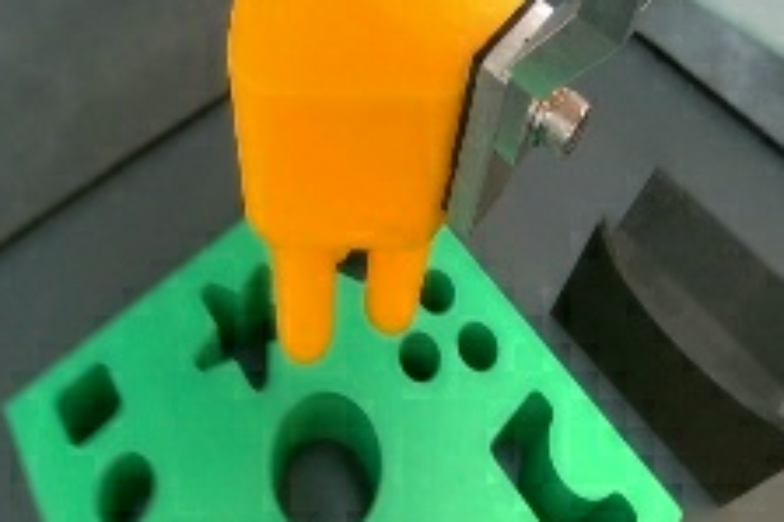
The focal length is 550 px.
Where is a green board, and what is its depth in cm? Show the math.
Location: (505, 509)
Endpoints: (15, 437), (617, 437)
Size in pixels = 617 - 15 = 602 px
True size ≈ 28.3 cm
Depth = focal length × true size / size in pixels = 550 × 28.3 / 602 = 25.9 cm
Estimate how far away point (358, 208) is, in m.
0.128
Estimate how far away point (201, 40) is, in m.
0.408
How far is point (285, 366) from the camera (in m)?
0.272
